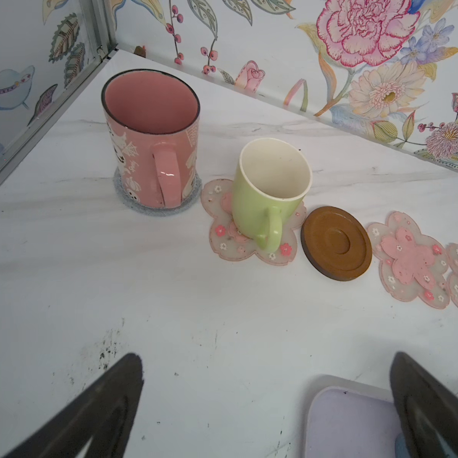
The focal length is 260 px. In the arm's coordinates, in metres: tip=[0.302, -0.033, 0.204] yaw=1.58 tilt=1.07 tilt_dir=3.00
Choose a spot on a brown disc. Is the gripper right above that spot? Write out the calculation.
Brown disc: pixel (335, 241)
Spot straight below the gripper: (211, 392)
Gap right in the picture ≈ 0.158 m
Gap up in the picture ≈ 0.177 m
Picture right, in the arm's axes = (cos(yaw), sin(yaw)) = (cos(1.58), sin(1.58)) = (-0.009, 1.000)
Picture up, in the arm's axes = (-sin(yaw), cos(yaw)) = (-1.000, -0.009)
Move = gap right × picture right + gap up × picture up = 0.158 × (-0.009, 1.000) + 0.177 × (-1.000, -0.009) = (-0.178, 0.156) m
New position = tip + move = (0.302, -0.033) + (-0.178, 0.156) = (0.124, 0.123) m
Distance to move = √((-0.178)² + 0.156²) = 0.237 m
Lined up (within 0.02 m)? 0.237 ≥ 0.02, so no
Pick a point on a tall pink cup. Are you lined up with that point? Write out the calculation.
Tall pink cup: pixel (149, 102)
Spot straight below the gripper: (211, 392)
Gap right in the picture ≈ -0.105 m
Gap up in the picture ≈ 0.248 m
Picture right, in the arm's axes = (cos(yaw), sin(yaw)) = (cos(1.58), sin(1.58)) = (-0.009, 1.000)
Picture up, in the arm's axes = (-sin(yaw), cos(yaw)) = (-1.000, -0.009)
Move = gap right × picture right + gap up × picture up = -0.105 × (-0.009, 1.000) + 0.248 × (-1.000, -0.009) = (-0.247, -0.107) m
New position = tip + move = (0.302, -0.033) + (-0.247, -0.107) = (0.055, -0.140) m
Distance to move = √((-0.247)² + (-0.107)²) = 0.269 m
Lined up (within 0.02 m)? 0.269 ≥ 0.02, so no
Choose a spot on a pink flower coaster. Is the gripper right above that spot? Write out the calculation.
Pink flower coaster: pixel (413, 266)
Spot straight below the gripper: (211, 392)
Gap right in the picture ≈ 0.294 m
Gap up in the picture ≈ 0.158 m
Picture right, in the arm's axes = (cos(yaw), sin(yaw)) = (cos(1.58), sin(1.58)) = (-0.009, 1.000)
Picture up, in the arm's axes = (-sin(yaw), cos(yaw)) = (-1.000, -0.009)
Move = gap right × picture right + gap up × picture up = 0.294 × (-0.009, 1.000) + 0.158 × (-1.000, -0.009) = (-0.161, 0.293) m
New position = tip + move = (0.302, -0.033) + (-0.161, 0.293) = (0.141, 0.260) m
Distance to move = √((-0.161)² + 0.293²) = 0.334 m
Lined up (within 0.02 m)? 0.334 ≥ 0.02, so no
